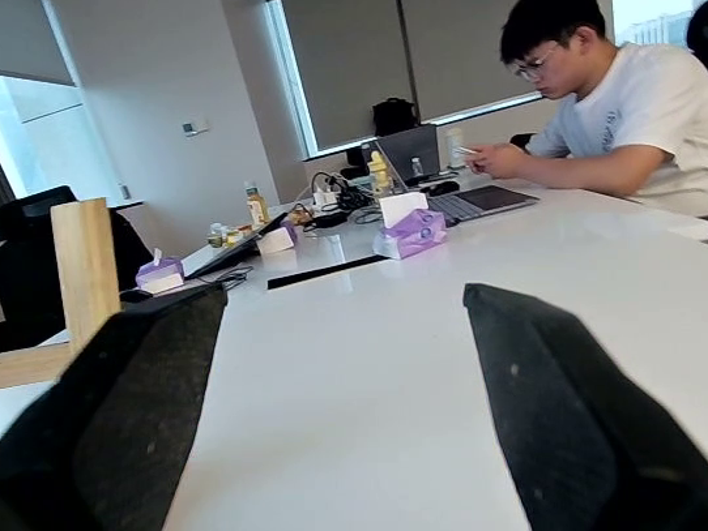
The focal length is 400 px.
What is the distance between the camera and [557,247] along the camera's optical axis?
1.981ft

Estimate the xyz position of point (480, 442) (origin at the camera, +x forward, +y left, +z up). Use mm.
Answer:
(280, -90, -127)

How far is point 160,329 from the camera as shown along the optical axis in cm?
7.4

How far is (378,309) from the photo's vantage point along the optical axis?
1.790 feet

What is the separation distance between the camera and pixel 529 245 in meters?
0.639

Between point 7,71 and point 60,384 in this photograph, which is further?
point 7,71

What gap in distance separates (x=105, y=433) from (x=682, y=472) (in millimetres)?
78

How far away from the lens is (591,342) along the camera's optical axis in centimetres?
6.8

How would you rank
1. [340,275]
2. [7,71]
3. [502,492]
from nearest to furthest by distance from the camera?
[502,492]
[340,275]
[7,71]

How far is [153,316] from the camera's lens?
0.074 m

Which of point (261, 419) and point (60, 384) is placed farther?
point (261, 419)

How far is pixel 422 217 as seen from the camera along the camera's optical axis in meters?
0.755

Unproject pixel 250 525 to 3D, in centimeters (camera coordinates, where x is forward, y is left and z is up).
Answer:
(26.2, 6.9, -17.4)

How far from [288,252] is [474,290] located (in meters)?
0.952

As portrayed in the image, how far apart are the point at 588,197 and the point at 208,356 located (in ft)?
3.017

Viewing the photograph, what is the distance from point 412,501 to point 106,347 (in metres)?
0.239

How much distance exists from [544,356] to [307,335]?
471mm

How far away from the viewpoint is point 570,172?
92.3cm

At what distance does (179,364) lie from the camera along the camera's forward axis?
0.080 m

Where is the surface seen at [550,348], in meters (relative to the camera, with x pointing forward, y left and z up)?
(0.066, -0.033, -0.014)

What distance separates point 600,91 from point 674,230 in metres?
0.622

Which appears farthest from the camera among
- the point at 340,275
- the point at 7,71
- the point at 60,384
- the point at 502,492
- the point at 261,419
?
the point at 7,71

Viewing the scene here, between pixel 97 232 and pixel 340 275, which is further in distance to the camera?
pixel 340 275
